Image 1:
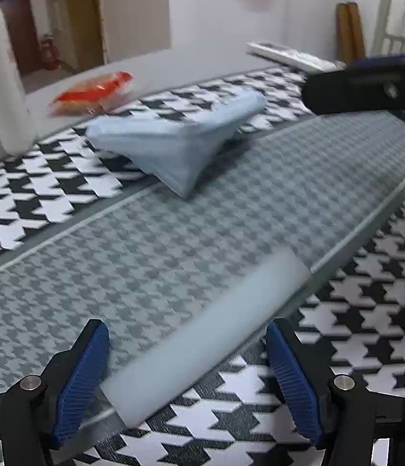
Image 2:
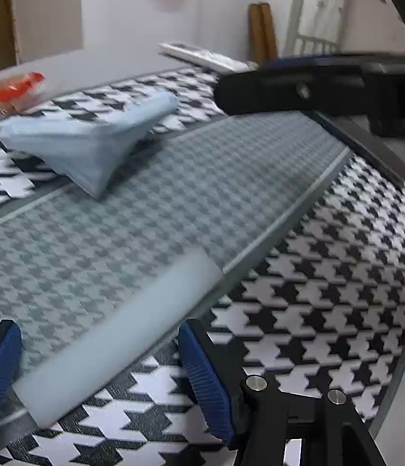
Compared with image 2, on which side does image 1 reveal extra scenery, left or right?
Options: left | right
left
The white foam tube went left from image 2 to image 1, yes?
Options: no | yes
no
